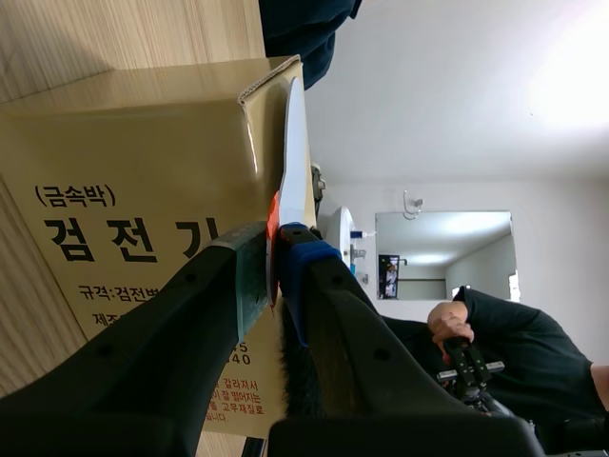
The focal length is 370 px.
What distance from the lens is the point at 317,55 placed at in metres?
0.627

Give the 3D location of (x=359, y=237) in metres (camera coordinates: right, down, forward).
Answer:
(0.341, 0.079, 2.612)

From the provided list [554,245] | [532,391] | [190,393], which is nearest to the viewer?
[190,393]

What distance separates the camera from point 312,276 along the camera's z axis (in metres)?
0.095

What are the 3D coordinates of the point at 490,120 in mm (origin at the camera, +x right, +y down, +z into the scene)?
(853, -501, 1748)

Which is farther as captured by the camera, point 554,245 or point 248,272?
point 554,245

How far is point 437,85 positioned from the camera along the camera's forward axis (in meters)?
1.518

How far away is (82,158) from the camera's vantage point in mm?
128

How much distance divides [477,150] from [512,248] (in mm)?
773

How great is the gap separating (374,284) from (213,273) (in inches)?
99.73

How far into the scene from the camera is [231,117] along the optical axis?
0.114 meters

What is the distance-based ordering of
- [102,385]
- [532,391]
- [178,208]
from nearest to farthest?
1. [102,385]
2. [178,208]
3. [532,391]

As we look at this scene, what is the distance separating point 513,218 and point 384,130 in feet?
3.769

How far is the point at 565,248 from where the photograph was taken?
232.1 centimetres

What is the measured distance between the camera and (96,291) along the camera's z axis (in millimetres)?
163

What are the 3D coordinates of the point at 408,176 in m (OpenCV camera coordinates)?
(0.656, -0.331, 2.484)

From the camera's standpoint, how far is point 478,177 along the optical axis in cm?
241.3

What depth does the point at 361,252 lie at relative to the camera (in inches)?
101.35

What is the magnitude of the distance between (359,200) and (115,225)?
2589 mm

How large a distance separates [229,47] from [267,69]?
0.252 metres

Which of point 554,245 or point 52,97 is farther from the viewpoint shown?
point 554,245

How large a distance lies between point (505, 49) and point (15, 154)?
5.009 feet

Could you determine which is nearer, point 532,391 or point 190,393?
point 190,393
